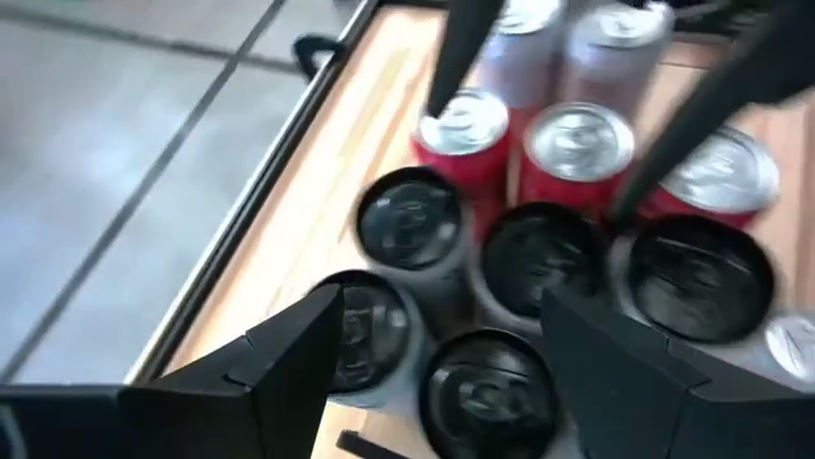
Input: If the black-topped can seen at x=386, y=343 were mistakenly moved to exactly where the red can seen at x=578, y=139 is, would it shift to the right or left?
Output: right
Input: To make the black-topped can seen at x=386, y=343's bounding box enclose the red can seen at x=578, y=139 as well, do you extend it on the left or right side?
Output: right
